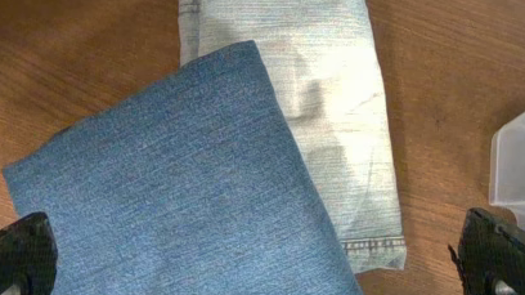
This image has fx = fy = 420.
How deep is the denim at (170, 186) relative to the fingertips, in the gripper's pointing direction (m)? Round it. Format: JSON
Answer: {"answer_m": 0.11}
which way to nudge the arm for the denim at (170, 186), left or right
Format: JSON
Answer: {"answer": "left"}
